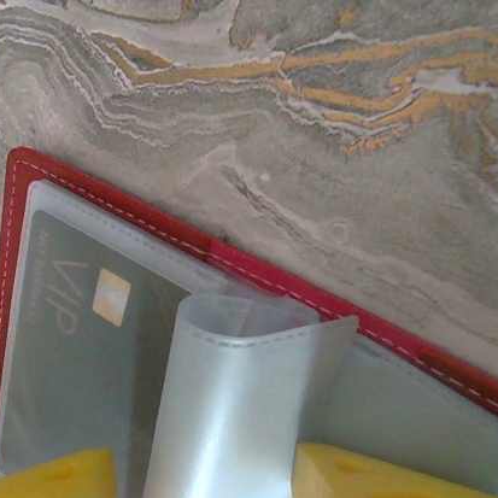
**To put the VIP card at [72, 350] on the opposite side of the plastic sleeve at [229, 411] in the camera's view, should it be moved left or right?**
right

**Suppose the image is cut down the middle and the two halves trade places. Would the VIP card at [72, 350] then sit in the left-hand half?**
no

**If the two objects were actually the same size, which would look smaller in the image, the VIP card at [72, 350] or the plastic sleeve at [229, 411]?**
the VIP card

